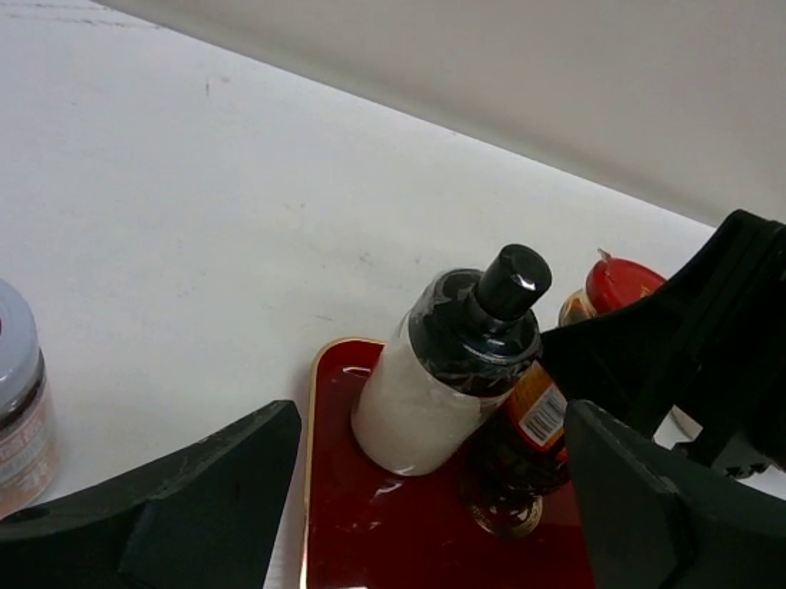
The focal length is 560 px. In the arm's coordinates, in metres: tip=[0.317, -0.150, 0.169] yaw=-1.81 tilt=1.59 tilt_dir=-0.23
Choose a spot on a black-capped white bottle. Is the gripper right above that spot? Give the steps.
Black-capped white bottle: pixel (438, 385)
Going straight down, the gripper lands at: (302, 572)
Offset right in the picture ~ 0.030 m
Offset up in the picture ~ 0.060 m
Picture right, in the arm's axes = (cos(yaw), sin(yaw)) = (cos(-1.81), sin(-1.81)) = (-0.237, -0.972)
Picture up, in the arm's axes = (-sin(yaw), cos(yaw)) = (0.972, -0.237)
Move = offset right * picture right + offset up * picture up = 0.030 * (-0.237, -0.972) + 0.060 * (0.972, -0.237) = (0.051, -0.043) m
New position = tip + move = (0.317, -0.150) + (0.051, -0.043) = (0.368, -0.193) m
Length of the move = sqrt(0.051**2 + (-0.043)**2) = 0.067 m
Lined up (within 0.02 m)? 0.067 >= 0.02, so no
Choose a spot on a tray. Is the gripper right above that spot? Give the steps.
Tray: pixel (415, 585)
Going straight down, the gripper lands at: (302, 572)
Offset right in the picture ~ 0.059 m
Offset up in the picture ~ 0.006 m (measured in the arm's xy plane; from this camera angle, the point appears below the landing spot)
Picture right, in the arm's axes = (cos(yaw), sin(yaw)) = (cos(-1.81), sin(-1.81)) = (-0.237, -0.972)
Picture up, in the arm's axes = (-sin(yaw), cos(yaw)) = (0.972, -0.237)
Move = offset right * picture right + offset up * picture up = 0.059 * (-0.237, -0.972) + 0.006 * (0.972, -0.237) = (-0.008, -0.059) m
New position = tip + move = (0.317, -0.150) + (-0.008, -0.059) = (0.309, -0.209) m
Length of the move = sqrt((-0.008)**2 + (-0.059)**2) = 0.060 m
Lined up (within 0.02 m)? 0.060 >= 0.02, so no
